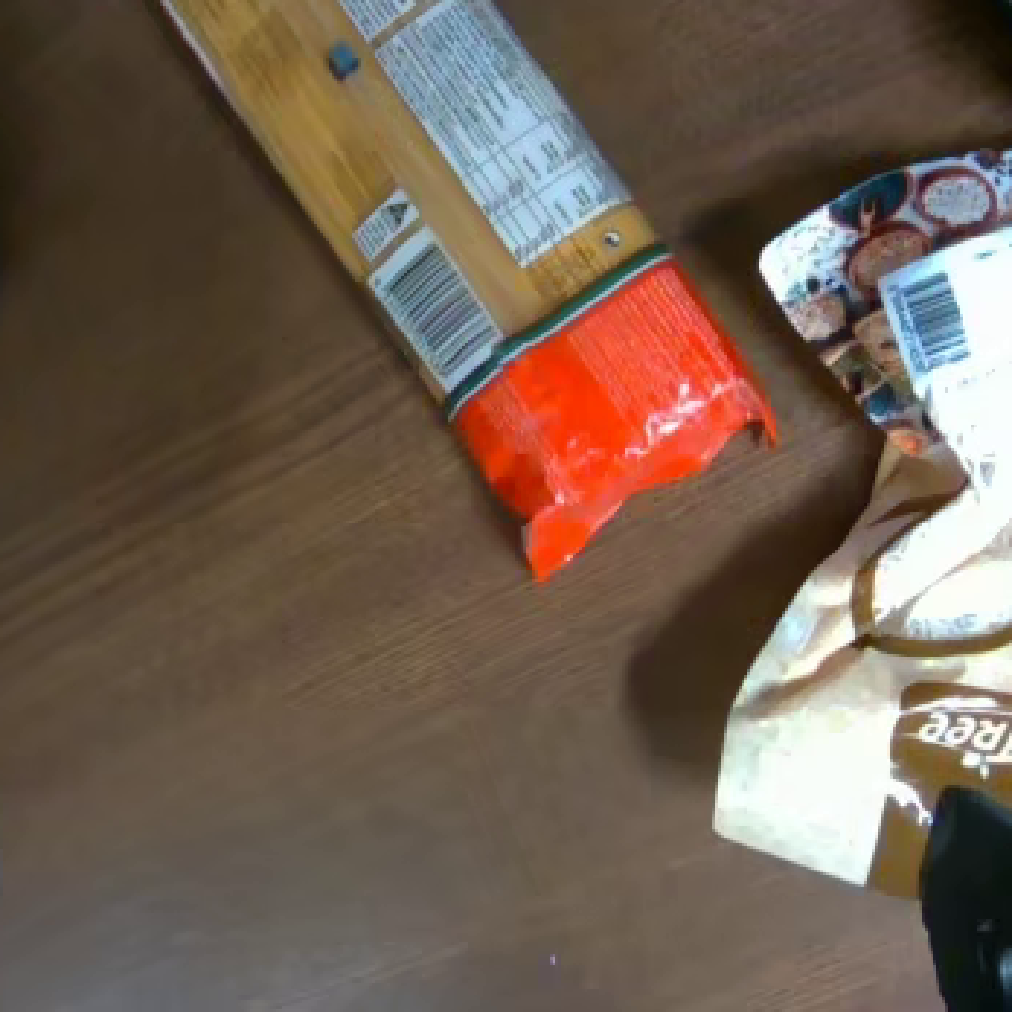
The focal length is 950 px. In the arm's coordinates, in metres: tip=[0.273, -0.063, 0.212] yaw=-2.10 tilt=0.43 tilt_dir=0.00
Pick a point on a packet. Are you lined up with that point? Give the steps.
Packet: at (394, 97)
Where the gripper would land: (616, 557)
Gap right in the picture ≈ -0.066 m
Gap up in the picture ≈ 0.141 m
Picture right, in the arm's axes = (cos(yaw), sin(yaw)) = (cos(-2.10), sin(-2.10)) = (-0.505, -0.863)
Picture up, in the arm's axes = (-sin(yaw), cos(yaw)) = (0.863, -0.505)
Move = gap right × picture right + gap up × picture up = -0.066 × (-0.505, -0.863) + 0.141 × (0.863, -0.505) = (0.155, -0.014) m
Target = tip + move = (0.273, -0.063) + (0.155, -0.014) = (0.428, -0.077) m
Length of the move = √(0.155² + (-0.014)²) = 0.156 m
Lined up (within 0.02 m)? 0.156 ≥ 0.02, so no
